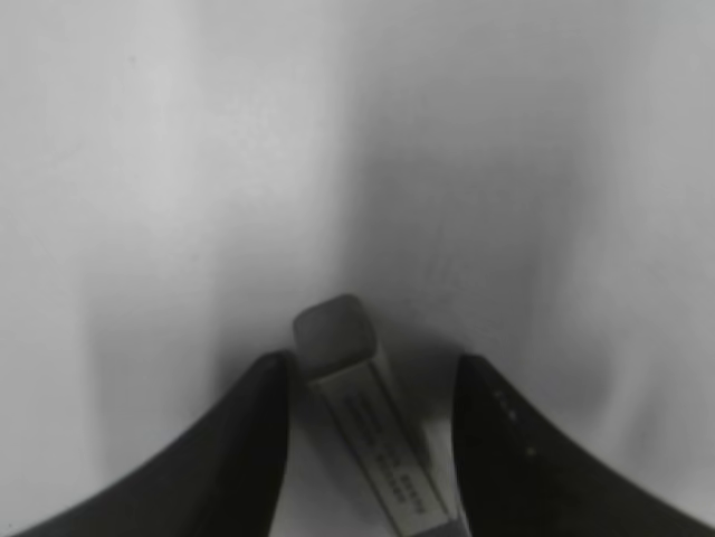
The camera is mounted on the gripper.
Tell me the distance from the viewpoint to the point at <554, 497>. 6.9 centimeters
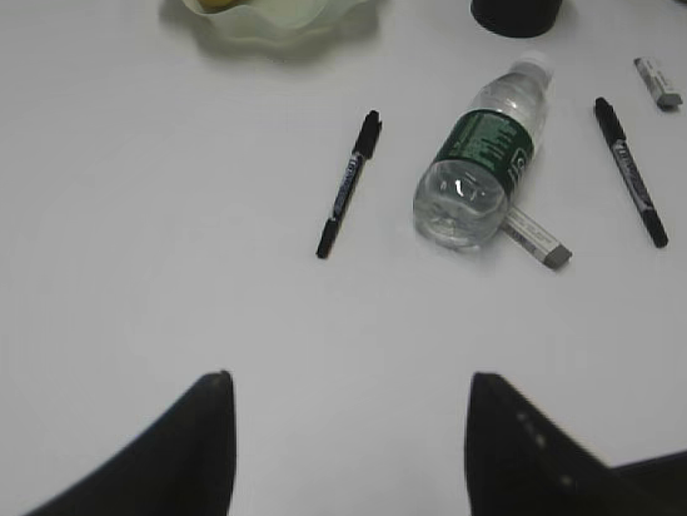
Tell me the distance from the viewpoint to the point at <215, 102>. 49.9 centimeters
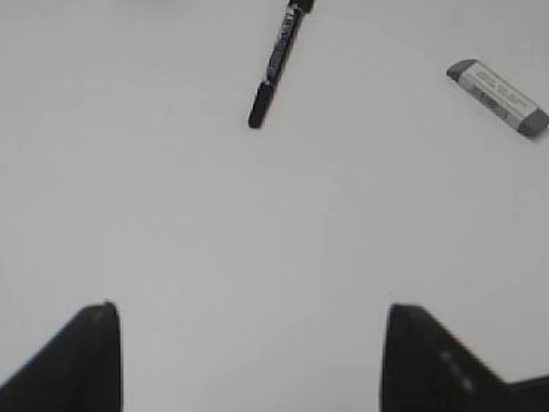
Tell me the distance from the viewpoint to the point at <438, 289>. 37.8 centimeters
